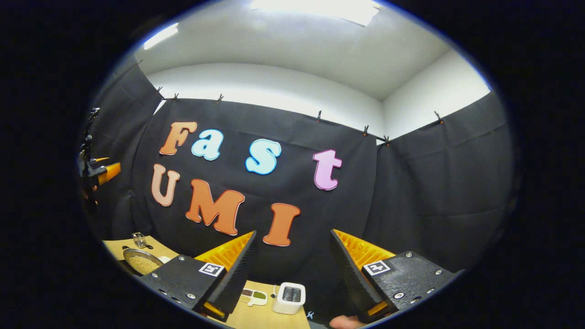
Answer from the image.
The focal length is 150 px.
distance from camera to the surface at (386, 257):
2.7 inches
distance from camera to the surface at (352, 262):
2.9 inches
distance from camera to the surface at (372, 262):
2.8 inches
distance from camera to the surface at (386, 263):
2.2 inches
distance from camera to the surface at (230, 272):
2.5 inches
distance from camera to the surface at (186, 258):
2.3 inches
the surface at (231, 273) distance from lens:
2.5 inches
